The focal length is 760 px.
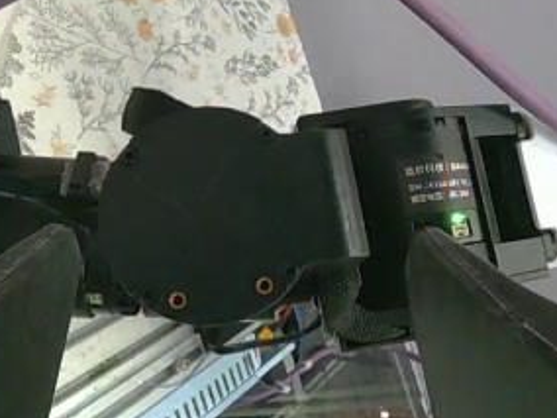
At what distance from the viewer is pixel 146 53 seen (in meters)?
0.66

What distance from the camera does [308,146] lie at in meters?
0.22

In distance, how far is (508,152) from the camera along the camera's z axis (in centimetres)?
27.8

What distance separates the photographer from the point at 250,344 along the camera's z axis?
649mm

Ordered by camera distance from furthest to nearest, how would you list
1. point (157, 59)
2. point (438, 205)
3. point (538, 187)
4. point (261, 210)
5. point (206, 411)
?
point (157, 59)
point (206, 411)
point (538, 187)
point (438, 205)
point (261, 210)

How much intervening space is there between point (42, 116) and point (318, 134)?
1.252 feet

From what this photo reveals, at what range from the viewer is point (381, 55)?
0.92 m

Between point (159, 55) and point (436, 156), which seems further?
point (159, 55)

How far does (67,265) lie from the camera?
14.3 cm

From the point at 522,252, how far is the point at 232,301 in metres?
0.11

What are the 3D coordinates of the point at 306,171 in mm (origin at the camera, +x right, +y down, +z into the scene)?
(8, -11, 217)

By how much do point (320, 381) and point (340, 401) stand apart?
41 millimetres

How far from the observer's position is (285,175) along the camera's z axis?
0.712 ft

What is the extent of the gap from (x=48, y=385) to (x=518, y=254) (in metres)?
0.18

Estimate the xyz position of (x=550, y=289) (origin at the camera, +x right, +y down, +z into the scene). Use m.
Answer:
(0.315, 0.092, 0.901)

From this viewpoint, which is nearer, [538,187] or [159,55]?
[538,187]

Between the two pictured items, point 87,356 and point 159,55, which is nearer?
point 87,356

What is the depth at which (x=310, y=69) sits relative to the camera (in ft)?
3.19

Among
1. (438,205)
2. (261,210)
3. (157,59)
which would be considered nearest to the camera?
(261,210)

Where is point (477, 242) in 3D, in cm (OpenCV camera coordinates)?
(6.7, 1.1, 26.1)

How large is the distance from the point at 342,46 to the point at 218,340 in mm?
451

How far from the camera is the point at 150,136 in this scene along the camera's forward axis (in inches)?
8.54

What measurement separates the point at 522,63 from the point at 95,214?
27.46 inches
